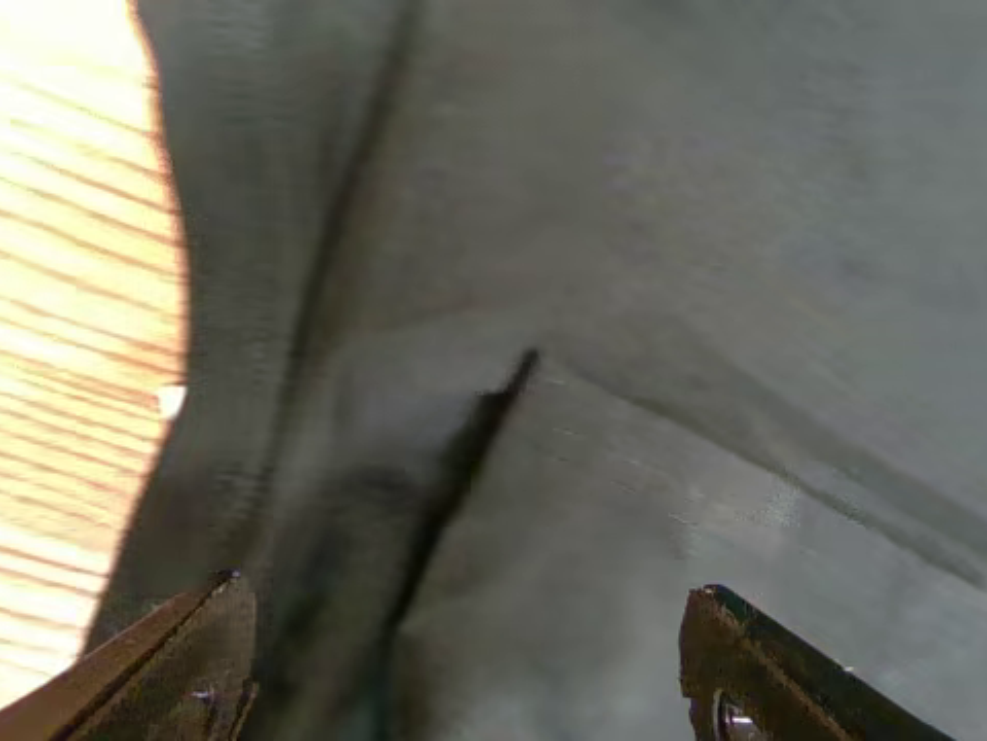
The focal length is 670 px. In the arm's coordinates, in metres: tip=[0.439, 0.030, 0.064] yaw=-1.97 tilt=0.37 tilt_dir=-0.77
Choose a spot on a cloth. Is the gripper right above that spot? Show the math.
Cloth: pixel (739, 311)
Where the gripper would land: (430, 476)
Offset right in the image ≈ 0.078 m
Offset up in the image ≈ 0.041 m
Image right, in the arm's axes = (cos(yaw), sin(yaw)) = (cos(-1.97), sin(-1.97)) = (-0.389, -0.921)
Image up, in the arm's axes = (-sin(yaw), cos(yaw)) = (0.921, -0.389)
Move = offset right × image right + offset up × image up = 0.078 × (-0.389, -0.921) + 0.041 × (0.921, -0.389) = (0.007, -0.088) m
New position = tip + move = (0.439, 0.030) + (0.007, -0.088) = (0.446, -0.058) m
Length of the move = √(0.007² + (-0.088)²) = 0.088 m
Lined up (within 0.02 m)? 0.088 ≥ 0.02, so no
